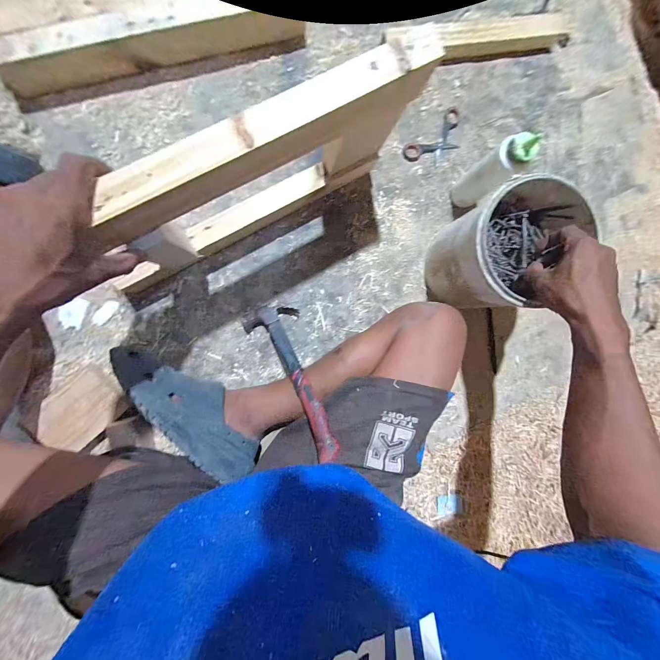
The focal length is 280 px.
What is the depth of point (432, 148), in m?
0.553
